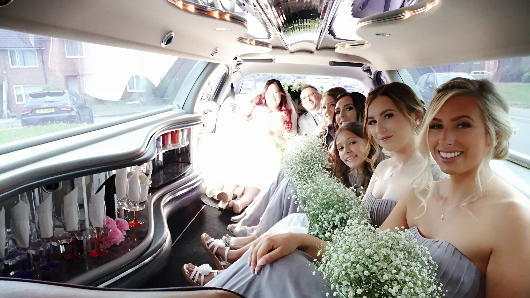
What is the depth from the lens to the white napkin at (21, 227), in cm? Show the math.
Edge pixels: (20, 200), (20, 247)
True size parallel to the image plane ≈ 28.1 cm
Size in pixels = 247 - 200 = 47 px
Focal length ≈ 350 px
Distance = focal length × true size / size in pixels = 350 × 28.1 / 47 = 209.3 cm
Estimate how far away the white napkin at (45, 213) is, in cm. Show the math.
Edge pixels: (48, 195), (49, 237)
True size parallel to the image plane ≈ 27.1 cm
Size in pixels = √((49 - 48)² + (237 - 195)²) = 42 px
Distance = focal length × true size / size in pixels = 350 × 27.1 / 42 = 225.8 cm
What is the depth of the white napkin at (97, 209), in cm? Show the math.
Edge pixels: (102, 186), (102, 227)
True size parallel to the image plane ≈ 30.3 cm
Size in pixels = 227 - 186 = 41 px
Distance = focal length × true size / size in pixels = 350 × 30.3 / 41 = 258.7 cm
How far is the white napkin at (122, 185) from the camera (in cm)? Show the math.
Edge pixels: (120, 168), (122, 199)
True size parallel to the image plane ≈ 26.4 cm
Size in pixels = √((122 - 120)² + (199 - 168)²) = 31 px
Distance = focal length × true size / size in pixels = 350 × 26.4 / 31 = 298.1 cm
